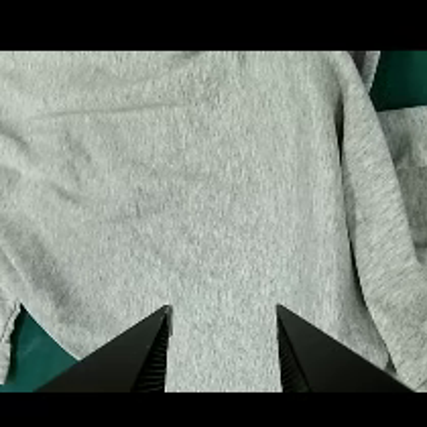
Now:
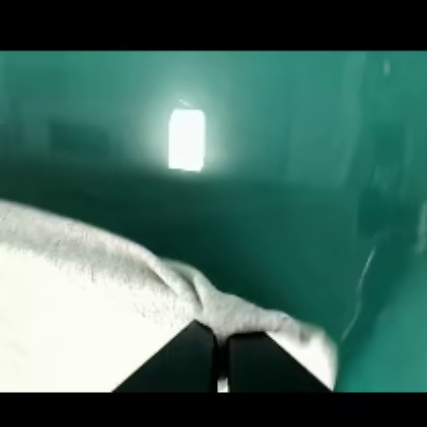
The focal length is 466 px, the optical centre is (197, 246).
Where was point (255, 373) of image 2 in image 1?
on the gripper
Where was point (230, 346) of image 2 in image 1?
on the gripper
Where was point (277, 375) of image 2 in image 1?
on the gripper
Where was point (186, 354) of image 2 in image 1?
on the gripper
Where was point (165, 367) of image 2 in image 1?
on the gripper
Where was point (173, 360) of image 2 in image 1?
on the gripper
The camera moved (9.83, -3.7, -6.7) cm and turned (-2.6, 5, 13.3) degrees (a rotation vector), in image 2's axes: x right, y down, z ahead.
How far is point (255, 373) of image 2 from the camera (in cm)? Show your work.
In image 1: it moves with the camera, so can't triangulate
Depth ≈ 11.7 cm
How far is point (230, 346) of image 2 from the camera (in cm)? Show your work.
In image 1: it moves with the camera, so can't triangulate
Depth ≈ 13.3 cm
